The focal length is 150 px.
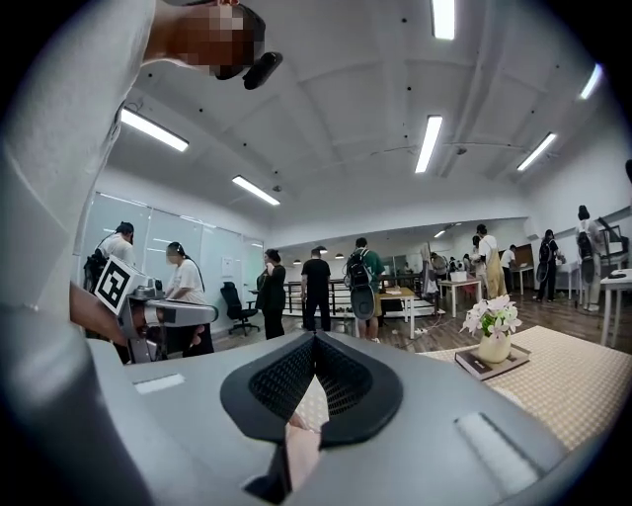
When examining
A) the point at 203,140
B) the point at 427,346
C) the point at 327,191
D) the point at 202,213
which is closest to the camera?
the point at 427,346

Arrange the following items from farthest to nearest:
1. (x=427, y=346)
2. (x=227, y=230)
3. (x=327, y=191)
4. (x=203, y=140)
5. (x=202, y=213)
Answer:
(x=327, y=191) → (x=227, y=230) → (x=202, y=213) → (x=203, y=140) → (x=427, y=346)

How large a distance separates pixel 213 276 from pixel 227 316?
36.57 inches

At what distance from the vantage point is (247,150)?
8.144ft

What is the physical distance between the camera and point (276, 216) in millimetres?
4598

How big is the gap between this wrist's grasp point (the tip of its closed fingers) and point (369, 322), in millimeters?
2098

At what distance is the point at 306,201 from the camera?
13.860 feet

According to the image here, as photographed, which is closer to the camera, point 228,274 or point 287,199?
point 228,274

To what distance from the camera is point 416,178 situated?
122.41 inches

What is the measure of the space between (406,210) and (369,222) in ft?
3.087

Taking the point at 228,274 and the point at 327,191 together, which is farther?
the point at 327,191

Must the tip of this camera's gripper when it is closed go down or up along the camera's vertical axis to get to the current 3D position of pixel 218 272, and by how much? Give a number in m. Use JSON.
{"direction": "down", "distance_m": 0.333}

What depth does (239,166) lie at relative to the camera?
281.2cm

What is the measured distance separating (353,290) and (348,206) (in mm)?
2532

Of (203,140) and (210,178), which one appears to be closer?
(203,140)

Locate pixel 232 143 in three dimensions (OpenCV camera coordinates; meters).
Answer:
(-1.570, -2.083, 2.210)

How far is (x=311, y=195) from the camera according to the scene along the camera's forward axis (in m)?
4.184

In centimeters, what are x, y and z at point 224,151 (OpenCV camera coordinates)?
(-180.6, -203.2, 233.2)

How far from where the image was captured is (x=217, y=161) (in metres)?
2.520

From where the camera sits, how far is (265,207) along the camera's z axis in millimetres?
4519

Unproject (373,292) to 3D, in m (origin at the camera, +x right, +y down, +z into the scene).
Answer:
(0.775, 0.506, 1.891)

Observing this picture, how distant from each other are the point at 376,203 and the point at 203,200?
4.052 meters

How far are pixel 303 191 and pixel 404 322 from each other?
13.991 feet

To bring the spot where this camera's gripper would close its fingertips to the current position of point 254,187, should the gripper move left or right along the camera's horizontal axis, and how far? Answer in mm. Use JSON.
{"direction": "left", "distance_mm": 1135}

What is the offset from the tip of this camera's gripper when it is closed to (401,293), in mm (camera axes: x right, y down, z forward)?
(1405, 581, 2099)

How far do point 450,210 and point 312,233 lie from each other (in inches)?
138.79

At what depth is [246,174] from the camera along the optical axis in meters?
3.095
